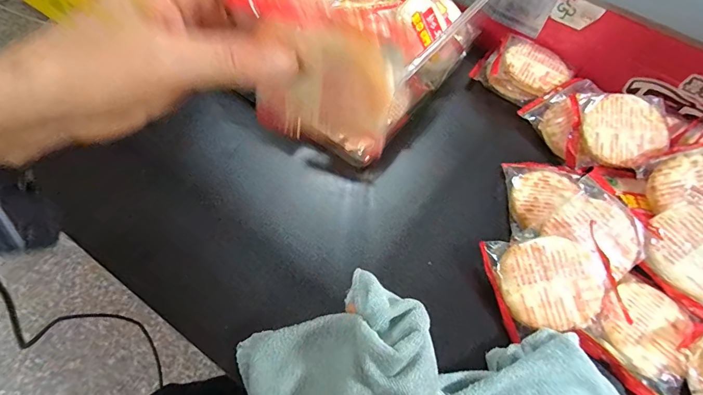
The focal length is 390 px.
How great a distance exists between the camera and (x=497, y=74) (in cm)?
47.0

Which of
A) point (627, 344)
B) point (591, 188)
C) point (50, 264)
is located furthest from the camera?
point (50, 264)

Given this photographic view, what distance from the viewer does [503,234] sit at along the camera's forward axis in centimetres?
37.9

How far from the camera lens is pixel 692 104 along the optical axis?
0.441m

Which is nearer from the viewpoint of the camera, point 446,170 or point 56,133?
point 56,133

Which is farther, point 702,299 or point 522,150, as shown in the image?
point 522,150

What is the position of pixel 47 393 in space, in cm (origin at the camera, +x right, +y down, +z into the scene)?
(-69.6, 44.7, 88.7)

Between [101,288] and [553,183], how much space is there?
1.100 metres

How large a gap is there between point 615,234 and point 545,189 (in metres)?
0.074

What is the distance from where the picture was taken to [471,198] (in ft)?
1.321

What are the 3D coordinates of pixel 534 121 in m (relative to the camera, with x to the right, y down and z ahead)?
(0.209, -0.087, 0.443)

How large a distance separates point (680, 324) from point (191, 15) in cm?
42.3

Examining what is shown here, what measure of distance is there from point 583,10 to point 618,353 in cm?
36.5

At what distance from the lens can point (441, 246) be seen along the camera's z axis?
1.227 ft

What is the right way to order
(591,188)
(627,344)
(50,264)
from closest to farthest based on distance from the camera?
(627,344)
(591,188)
(50,264)

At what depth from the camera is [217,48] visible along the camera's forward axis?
0.565 ft

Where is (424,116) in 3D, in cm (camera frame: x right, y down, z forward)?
(8.7, -9.6, 46.0)

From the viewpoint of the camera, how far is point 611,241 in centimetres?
34.3

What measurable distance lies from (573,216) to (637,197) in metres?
0.103

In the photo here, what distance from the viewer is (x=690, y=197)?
1.184 feet

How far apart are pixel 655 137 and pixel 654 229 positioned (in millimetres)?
112

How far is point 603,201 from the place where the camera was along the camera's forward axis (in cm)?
34.9

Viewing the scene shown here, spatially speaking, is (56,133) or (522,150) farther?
(522,150)
